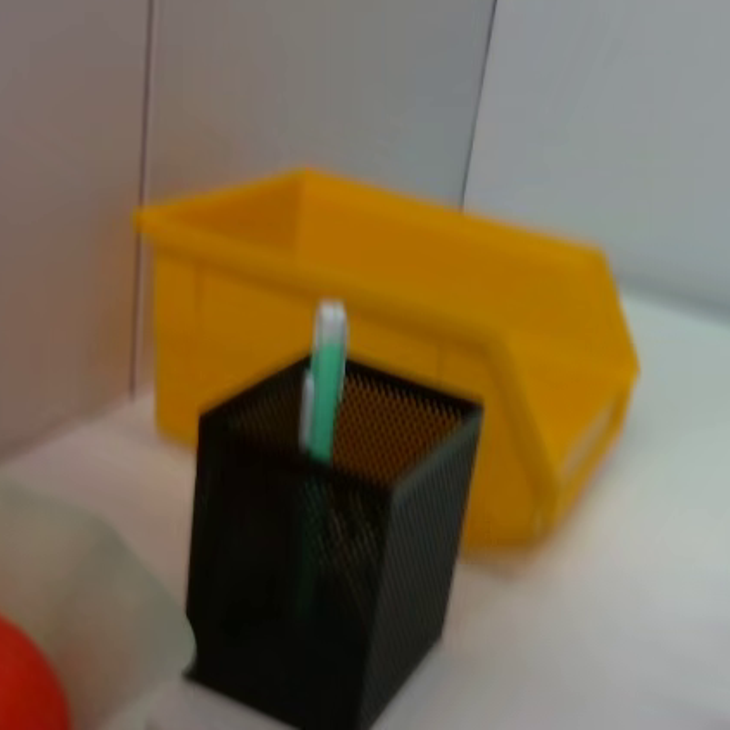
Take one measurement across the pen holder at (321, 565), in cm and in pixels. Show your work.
Actual size ~ 9.7 cm
Edges: (193, 521), (453, 567)
Apparent size = sqrt((453 - 193)**2 + (567 - 521)**2) = 264 px
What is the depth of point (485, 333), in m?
0.423
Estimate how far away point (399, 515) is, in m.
0.328
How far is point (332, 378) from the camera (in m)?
0.385
